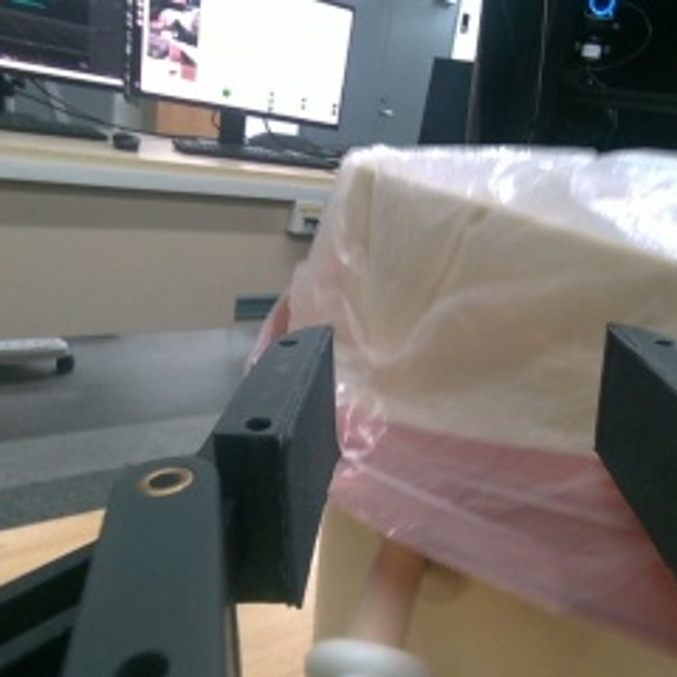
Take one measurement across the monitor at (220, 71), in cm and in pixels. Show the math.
Real size: about 59.3 cm
Edge pixels: (133, 71), (345, 71)
Size in the image = 345 - 133 = 212 px
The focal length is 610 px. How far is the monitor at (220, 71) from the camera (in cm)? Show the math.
Depth = focal length * real size / size in the image = 610 * 59.3 / 212 = 170.6 cm
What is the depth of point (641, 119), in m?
1.370
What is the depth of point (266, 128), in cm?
185.3
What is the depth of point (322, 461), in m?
0.094
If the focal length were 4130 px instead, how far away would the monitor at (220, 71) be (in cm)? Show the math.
Depth = focal length * real size / size in the image = 4130 * 59.3 / 212 = 1155.2 cm
